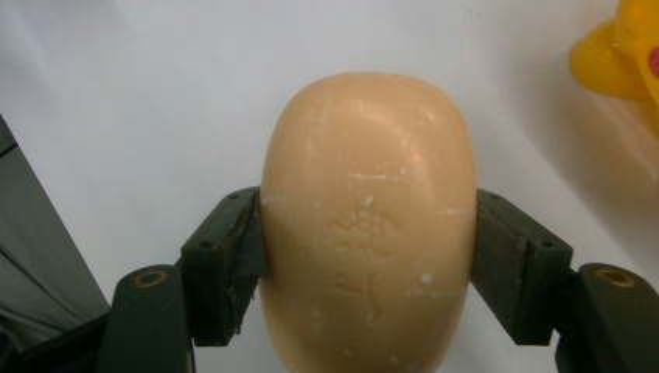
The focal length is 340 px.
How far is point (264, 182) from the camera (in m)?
0.08
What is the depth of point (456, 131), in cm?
8.2
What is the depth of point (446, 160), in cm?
7.8
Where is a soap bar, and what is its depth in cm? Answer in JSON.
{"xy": [367, 207], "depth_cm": 7.5}
